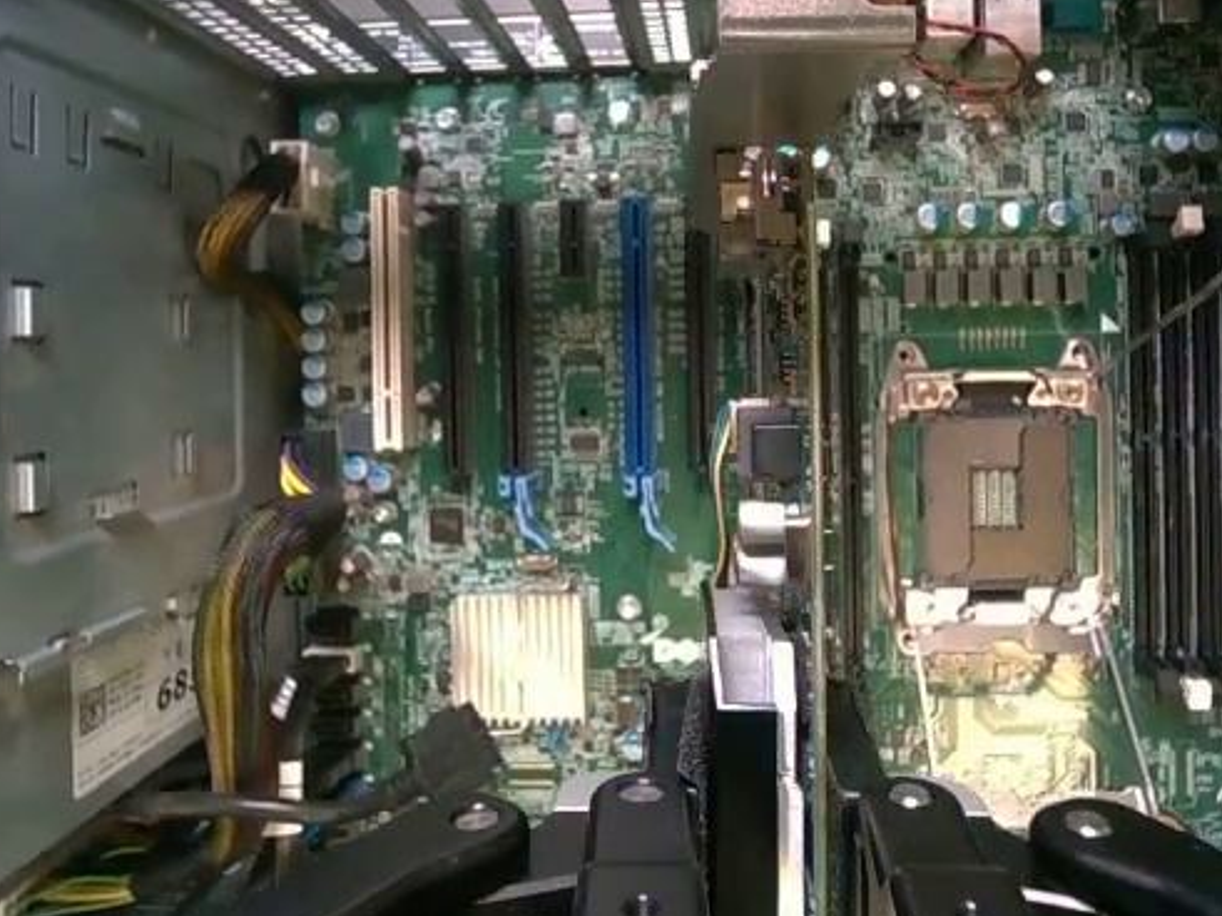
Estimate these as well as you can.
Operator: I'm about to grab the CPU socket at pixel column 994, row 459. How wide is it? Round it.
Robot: 3 inches
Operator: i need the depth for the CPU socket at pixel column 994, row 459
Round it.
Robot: 13 inches
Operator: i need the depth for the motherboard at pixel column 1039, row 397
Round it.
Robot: 13 inches
